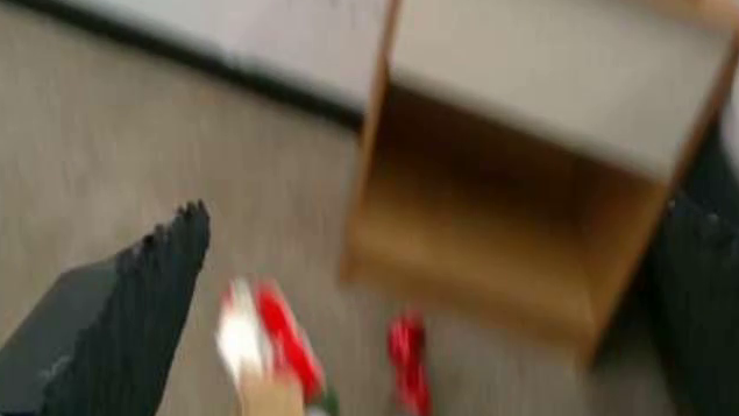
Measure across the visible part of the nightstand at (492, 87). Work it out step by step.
Actual span ~ 38.3 cm
Endpoints: (381, 48), (691, 157)
Span in the image = sqrt((691 - 381)**2 + (157 - 48)**2) = 329 px
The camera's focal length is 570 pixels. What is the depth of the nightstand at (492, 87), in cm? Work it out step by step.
Depth = focal length * actual span / span in the image = 570 * 38.3 / 329 = 66.4 cm
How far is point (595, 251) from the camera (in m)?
0.86
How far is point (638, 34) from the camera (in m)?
0.61
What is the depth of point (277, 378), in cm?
61.8
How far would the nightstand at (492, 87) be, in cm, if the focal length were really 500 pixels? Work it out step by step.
Depth = focal length * actual span / span in the image = 500 * 38.3 / 329 = 58.2 cm
